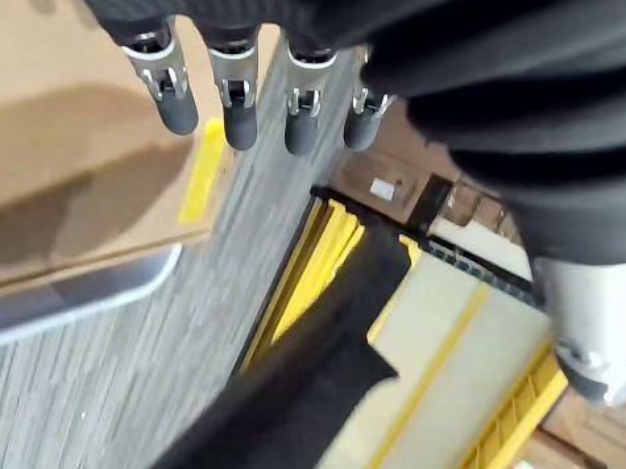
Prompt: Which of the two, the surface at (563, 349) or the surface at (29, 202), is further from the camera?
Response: surface at (29, 202)

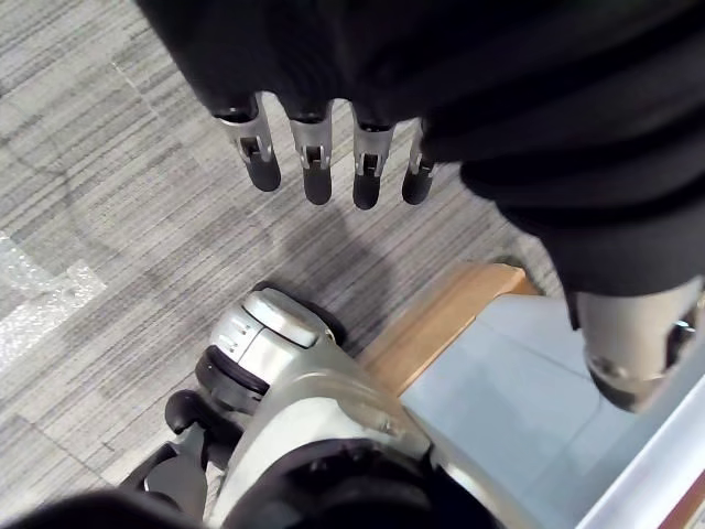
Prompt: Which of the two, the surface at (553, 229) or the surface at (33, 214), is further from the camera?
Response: surface at (33, 214)

